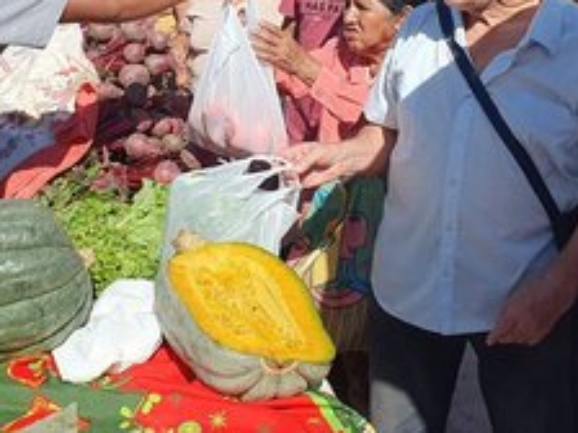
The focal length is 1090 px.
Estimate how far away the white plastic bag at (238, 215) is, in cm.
267.5
